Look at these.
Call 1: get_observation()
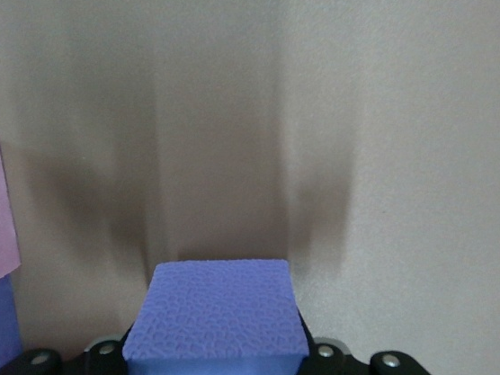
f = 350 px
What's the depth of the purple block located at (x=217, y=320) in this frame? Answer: 11.5 cm
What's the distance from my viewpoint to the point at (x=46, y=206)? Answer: 15.9 cm
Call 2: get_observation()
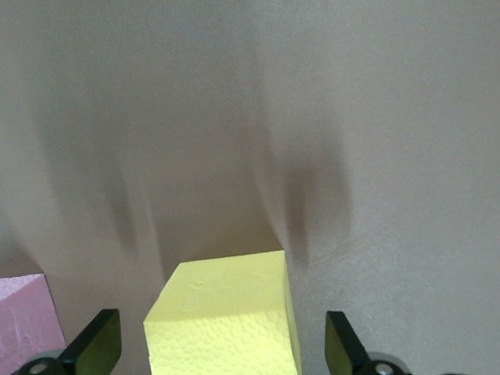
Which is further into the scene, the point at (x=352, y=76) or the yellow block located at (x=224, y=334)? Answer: the point at (x=352, y=76)
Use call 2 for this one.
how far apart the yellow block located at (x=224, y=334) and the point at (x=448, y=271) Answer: 12.5 cm
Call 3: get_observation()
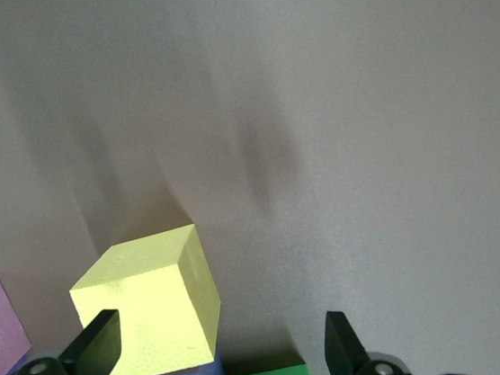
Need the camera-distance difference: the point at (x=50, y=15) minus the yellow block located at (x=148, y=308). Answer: 2.8 cm
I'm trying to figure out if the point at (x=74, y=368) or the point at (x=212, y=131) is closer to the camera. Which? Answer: the point at (x=74, y=368)
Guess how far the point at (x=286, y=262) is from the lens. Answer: 23.4 cm
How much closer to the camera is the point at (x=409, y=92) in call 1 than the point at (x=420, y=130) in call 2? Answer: 2.9 cm
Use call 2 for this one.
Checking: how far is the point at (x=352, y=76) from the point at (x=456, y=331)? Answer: 14.7 cm
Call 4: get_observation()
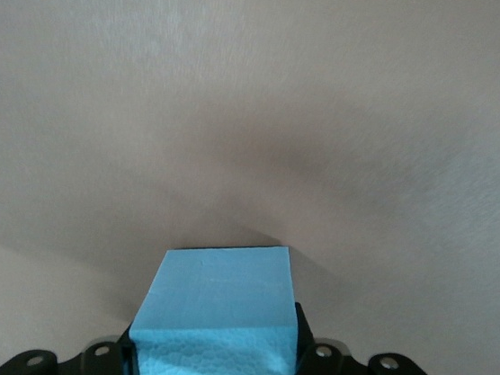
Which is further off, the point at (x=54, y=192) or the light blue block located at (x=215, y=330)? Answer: the point at (x=54, y=192)
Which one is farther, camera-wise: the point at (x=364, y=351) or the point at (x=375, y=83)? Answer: the point at (x=364, y=351)
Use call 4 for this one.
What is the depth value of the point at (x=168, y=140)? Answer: 16.2 cm
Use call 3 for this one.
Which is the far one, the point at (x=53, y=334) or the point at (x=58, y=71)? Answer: the point at (x=53, y=334)
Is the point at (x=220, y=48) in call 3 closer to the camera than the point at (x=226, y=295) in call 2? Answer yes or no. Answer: no
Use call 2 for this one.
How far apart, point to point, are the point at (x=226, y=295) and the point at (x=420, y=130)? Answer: 12.1 cm
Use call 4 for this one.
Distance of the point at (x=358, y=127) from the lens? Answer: 15.7 cm
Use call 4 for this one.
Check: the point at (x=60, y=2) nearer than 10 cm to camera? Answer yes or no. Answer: no
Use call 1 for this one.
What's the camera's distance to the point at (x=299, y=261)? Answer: 16.0 cm
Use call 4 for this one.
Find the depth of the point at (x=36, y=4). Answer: 14.9 cm
